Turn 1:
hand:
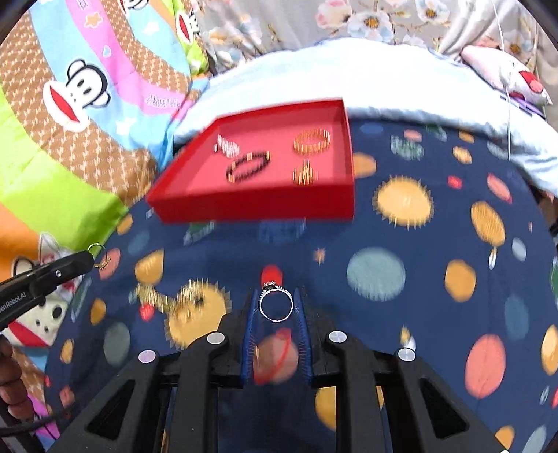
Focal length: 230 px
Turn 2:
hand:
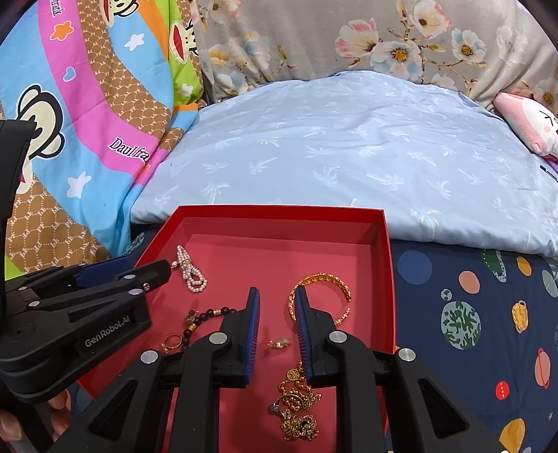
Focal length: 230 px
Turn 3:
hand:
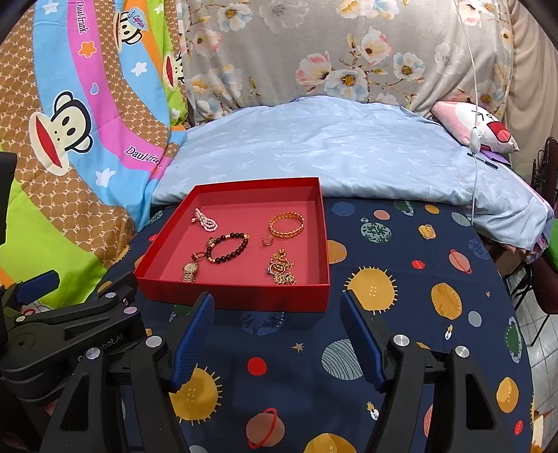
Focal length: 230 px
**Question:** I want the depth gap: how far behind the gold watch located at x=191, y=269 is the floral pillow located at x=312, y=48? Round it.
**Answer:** 20 inches

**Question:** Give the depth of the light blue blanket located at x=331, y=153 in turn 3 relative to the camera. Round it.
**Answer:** 21 inches

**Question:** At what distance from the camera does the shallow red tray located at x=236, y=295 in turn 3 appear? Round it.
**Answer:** 9 inches

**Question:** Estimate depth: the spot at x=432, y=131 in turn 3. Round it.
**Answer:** 31 inches

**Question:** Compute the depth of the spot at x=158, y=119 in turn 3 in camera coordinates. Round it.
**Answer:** 25 inches

